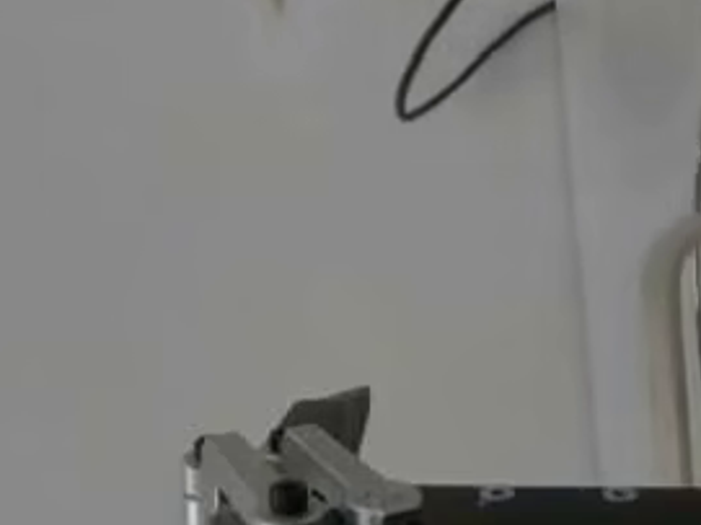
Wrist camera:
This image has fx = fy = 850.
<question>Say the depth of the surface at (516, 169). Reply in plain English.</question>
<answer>From the viewpoint of this photo, the surface at (516, 169) is 0.655 m away.</answer>
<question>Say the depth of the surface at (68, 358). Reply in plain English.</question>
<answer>From the viewpoint of this photo, the surface at (68, 358) is 0.654 m away.</answer>
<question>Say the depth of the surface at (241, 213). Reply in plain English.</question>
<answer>From the viewpoint of this photo, the surface at (241, 213) is 0.659 m away.</answer>
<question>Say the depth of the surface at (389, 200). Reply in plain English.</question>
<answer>From the viewpoint of this photo, the surface at (389, 200) is 0.656 m away.</answer>
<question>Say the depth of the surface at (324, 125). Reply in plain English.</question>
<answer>From the viewpoint of this photo, the surface at (324, 125) is 0.663 m away.</answer>
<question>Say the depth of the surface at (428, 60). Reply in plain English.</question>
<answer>From the viewpoint of this photo, the surface at (428, 60) is 0.668 m away.</answer>
